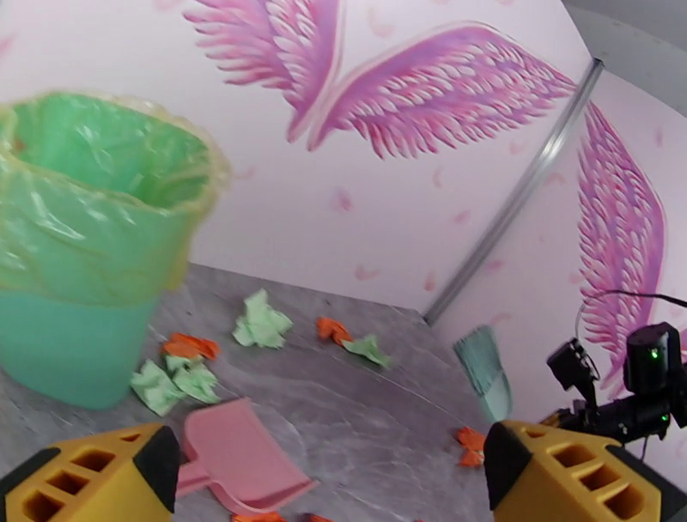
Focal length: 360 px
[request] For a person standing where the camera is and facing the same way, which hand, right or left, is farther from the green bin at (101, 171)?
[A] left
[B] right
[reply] [B] right
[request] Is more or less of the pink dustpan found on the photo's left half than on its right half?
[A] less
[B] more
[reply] [B] more
